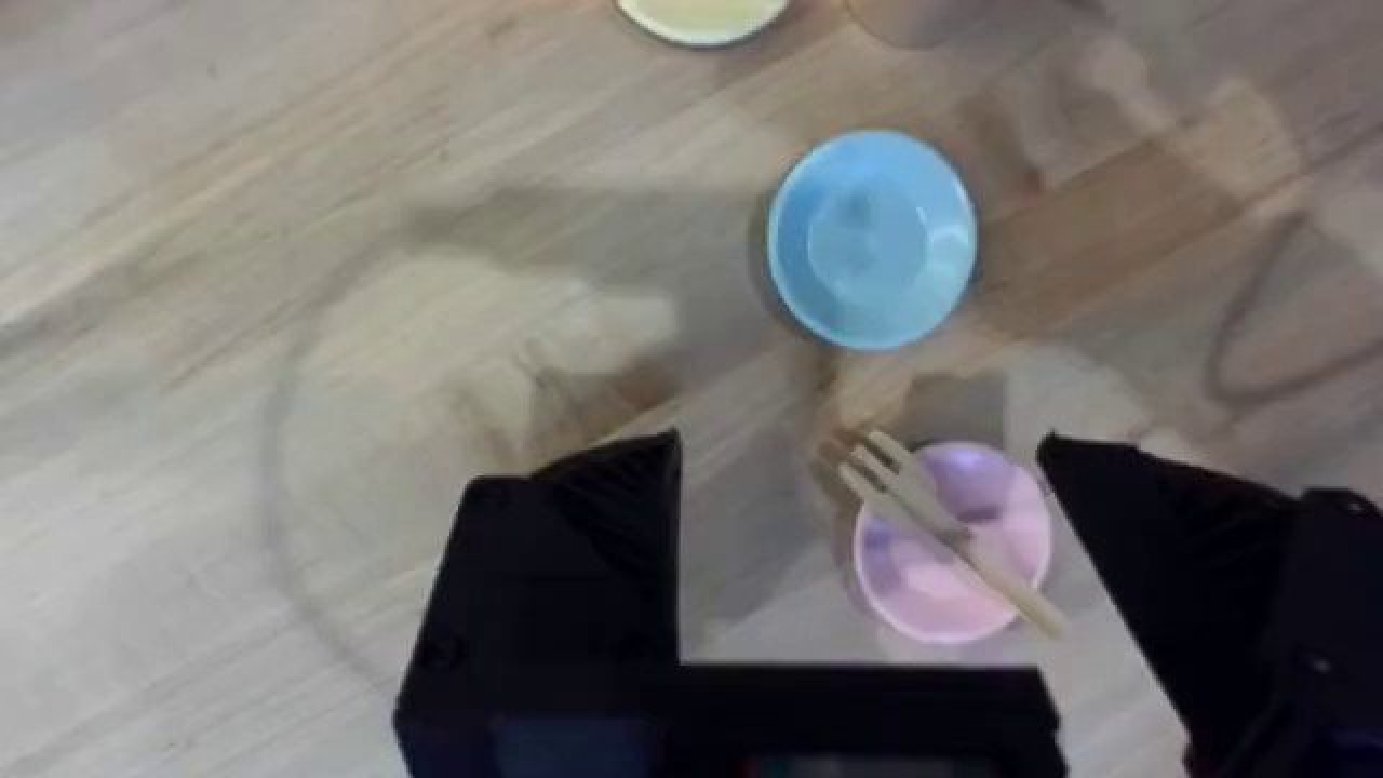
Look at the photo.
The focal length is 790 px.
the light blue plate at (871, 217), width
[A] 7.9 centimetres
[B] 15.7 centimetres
A

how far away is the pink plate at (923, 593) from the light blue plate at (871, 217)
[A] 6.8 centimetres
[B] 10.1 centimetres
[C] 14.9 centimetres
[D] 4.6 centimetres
C

